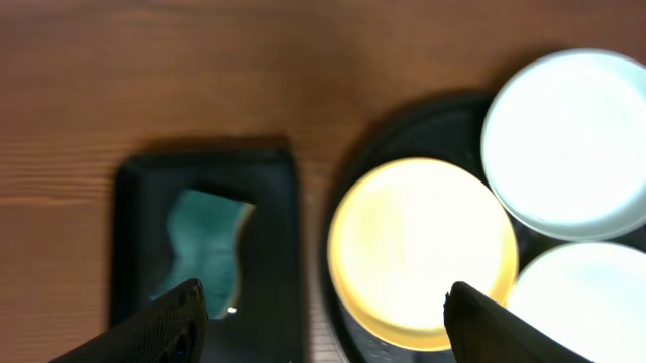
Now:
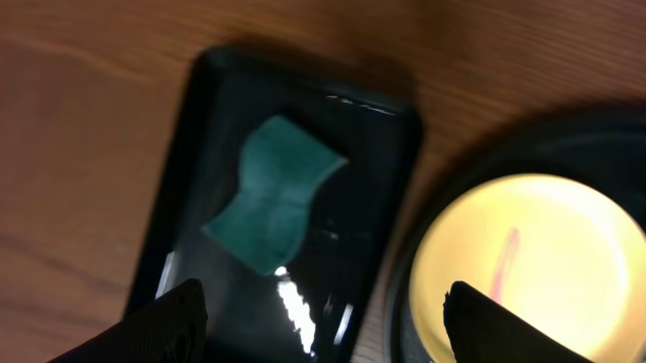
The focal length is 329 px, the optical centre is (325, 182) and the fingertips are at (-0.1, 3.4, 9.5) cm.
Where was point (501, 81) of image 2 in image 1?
[343, 111]
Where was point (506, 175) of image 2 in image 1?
[367, 172]
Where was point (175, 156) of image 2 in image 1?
[116, 250]
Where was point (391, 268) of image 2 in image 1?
[318, 277]
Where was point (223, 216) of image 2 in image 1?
[167, 282]
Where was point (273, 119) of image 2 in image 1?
[184, 194]
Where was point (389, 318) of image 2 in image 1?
[330, 317]
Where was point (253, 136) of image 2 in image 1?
[174, 211]
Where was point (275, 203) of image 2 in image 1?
[206, 256]
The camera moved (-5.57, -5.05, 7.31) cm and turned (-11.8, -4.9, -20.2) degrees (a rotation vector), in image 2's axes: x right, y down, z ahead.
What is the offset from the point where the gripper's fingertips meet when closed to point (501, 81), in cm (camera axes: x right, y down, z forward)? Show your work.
In image 1: (343, 111)
Lens distortion: small
Without the rotation = (343, 111) rotated by (11.8, 4.9, 20.2) degrees = (411, 53)
Disparity in x = 411 − 501 = -90 px
Pixels from centre = 411 − 325 = 86 px
Depth = (focal length × move right − pixels from centre × move ahead) ÷ disparity = (329 × (-5.57) − 86 × 7.31) ÷ (-90) = (-1832.53 − 628.66) ÷ (-90) = -2461.19 ÷ (-90) = 27.3 cm
Right of the camera ≈ 14.8 cm
Down from the camera ≈ -8.5 cm
Offset = (right, down, depth) − fingertips = (14.8, -8.5, 27.3) − (-0.1, 3.4, 9.5) = (14.9, -11.9, 17.8) cm
Between the fingers? no
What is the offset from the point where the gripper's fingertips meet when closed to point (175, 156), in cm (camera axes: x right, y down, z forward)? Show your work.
In image 1: (116, 250)
Lens distortion: small
Without the rotation = (116, 250) rotated by (11.8, 4.9, 20.2) degrees = (154, 114)
Disparity in y = 114 − 156 = -42 px
Pixels from centre = 114 − 182 = -68 px
Depth = (focal length × move down − pixels from centre × move ahead) ÷ disparity = (329 × (-5.05) − (-68) × 7.31) ÷ (-42) = (-1661.45 − (-497.08)) ÷ (-42) = -1164.37 ÷ (-42) = 27.7 cm
Right of the camera = (x − centre x) × depth ÷ focal length = (175 − 325) × 27.7 ÷ 329 = -12.6 cm
Down from the camera = (y − centre y) × depth ÷ focal length = (156 − 182) × 27.7 ÷ 329 = -2.2 cm
Offset = (right, down, depth) − fingertips = (-12.6, -2.2, 27.7) − (-0.1, 3.4, 9.5) = (-12.5, -5.6, 18.2) cm
Between the fingers? no
